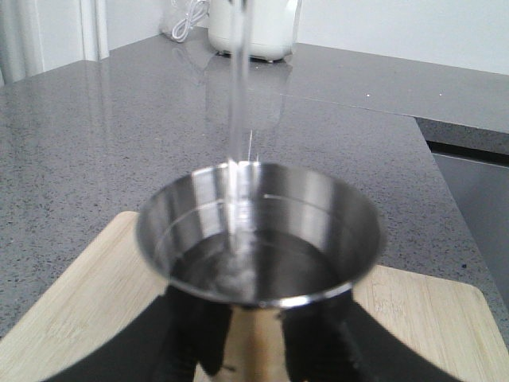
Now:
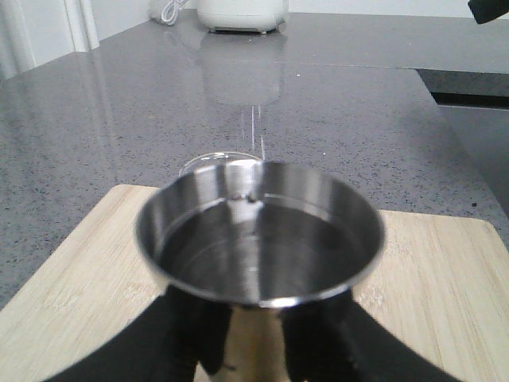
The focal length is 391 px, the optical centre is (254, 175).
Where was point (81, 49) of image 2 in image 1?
[91, 58]
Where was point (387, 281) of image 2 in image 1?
hidden
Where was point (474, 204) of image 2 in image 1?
[464, 266]
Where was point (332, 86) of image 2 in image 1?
[334, 125]
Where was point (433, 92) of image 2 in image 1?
[428, 141]
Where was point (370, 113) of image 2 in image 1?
[369, 158]
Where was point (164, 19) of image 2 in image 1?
[174, 36]
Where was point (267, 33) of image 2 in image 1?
[274, 62]
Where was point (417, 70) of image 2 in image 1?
[415, 118]
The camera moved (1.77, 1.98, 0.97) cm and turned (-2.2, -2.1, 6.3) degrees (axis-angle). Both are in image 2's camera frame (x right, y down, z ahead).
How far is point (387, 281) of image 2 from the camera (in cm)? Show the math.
Same point in image 1: hidden, so can't triangulate
Depth ≈ 22.3 cm
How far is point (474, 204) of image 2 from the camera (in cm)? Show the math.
Same point in image 1: (464, 266)
Lens distortion: small
Without the rotation = (464, 266) rotated by (2.2, 2.1, -6.3) degrees = (489, 227)
Disparity in y = 227 - 204 = 23 px
Pixels from centre = 227 - 175 = 52 px
Depth = (focal length * move down - pixels from centre * move ahead) / disparity = (391 * 1.98 - 52 * 0.97) / 23 = (774.18 - 50.44) / 23 = 723.74 / 23 = 31.5 cm
